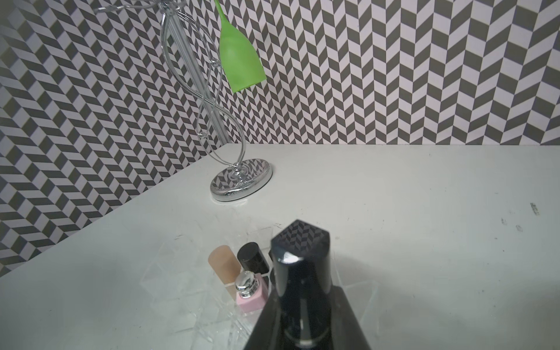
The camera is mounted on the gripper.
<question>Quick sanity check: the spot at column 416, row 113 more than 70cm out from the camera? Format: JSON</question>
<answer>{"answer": false}</answer>
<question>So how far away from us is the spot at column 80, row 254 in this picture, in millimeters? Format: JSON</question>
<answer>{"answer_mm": 386}</answer>
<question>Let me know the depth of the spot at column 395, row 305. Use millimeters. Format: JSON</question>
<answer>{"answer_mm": 185}</answer>
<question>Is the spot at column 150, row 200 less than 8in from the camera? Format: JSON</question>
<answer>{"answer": false}</answer>
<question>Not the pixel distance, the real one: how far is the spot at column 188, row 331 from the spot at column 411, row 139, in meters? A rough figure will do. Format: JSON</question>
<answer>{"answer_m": 0.50}</answer>
